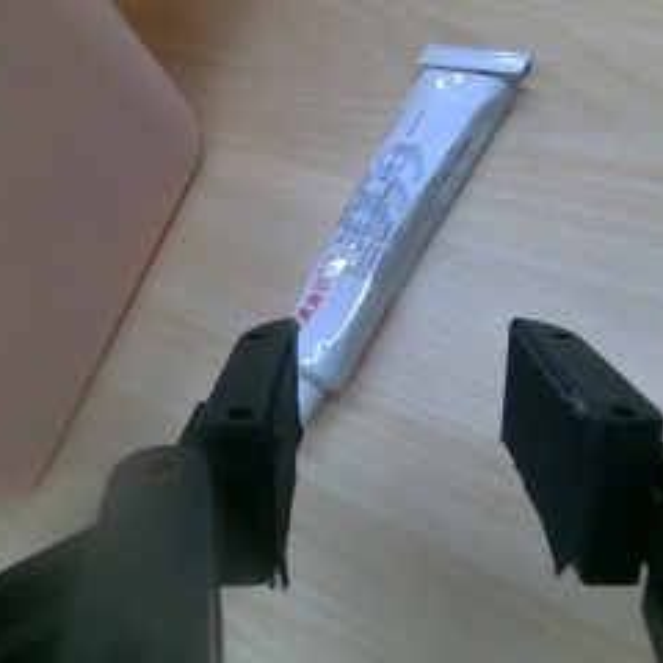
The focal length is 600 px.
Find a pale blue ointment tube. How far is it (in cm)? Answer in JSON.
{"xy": [462, 92], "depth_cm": 17.6}
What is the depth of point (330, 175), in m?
0.192
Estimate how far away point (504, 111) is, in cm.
18.0
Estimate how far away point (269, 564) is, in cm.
7.9
